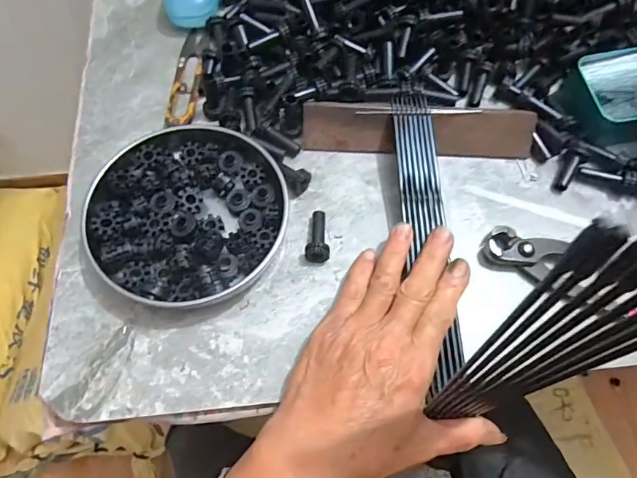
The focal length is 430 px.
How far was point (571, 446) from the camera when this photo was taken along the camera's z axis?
3.292 ft

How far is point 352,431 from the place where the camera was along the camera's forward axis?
0.24 metres

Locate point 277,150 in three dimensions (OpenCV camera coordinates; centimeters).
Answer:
(-3.3, -7.0, 34.0)

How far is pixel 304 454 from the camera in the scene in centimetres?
23.2

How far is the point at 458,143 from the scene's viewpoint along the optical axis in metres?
0.35

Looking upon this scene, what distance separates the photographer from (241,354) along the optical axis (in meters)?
0.29

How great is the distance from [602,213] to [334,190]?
0.684 feet

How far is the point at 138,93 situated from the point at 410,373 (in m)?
0.32

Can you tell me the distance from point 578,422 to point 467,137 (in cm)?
96.4

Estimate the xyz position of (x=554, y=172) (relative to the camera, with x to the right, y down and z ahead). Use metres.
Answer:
(0.189, -0.053, 0.344)

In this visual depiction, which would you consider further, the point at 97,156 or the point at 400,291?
the point at 97,156

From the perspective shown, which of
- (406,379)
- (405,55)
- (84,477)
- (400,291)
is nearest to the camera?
(406,379)

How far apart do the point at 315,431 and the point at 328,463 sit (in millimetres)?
17

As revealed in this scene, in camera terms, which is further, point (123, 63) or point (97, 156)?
point (123, 63)

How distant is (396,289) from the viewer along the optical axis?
11.13 inches

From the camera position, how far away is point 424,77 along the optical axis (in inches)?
14.32

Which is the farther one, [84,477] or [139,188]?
[84,477]

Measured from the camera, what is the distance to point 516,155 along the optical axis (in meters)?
0.35

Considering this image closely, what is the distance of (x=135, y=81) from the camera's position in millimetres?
380

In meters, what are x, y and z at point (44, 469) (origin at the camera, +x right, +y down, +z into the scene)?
(-0.603, 0.508, 0.948)

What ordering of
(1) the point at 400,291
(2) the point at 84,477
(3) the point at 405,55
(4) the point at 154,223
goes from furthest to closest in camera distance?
(2) the point at 84,477, (3) the point at 405,55, (4) the point at 154,223, (1) the point at 400,291

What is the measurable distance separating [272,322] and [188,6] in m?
0.30

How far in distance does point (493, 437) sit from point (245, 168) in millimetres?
253
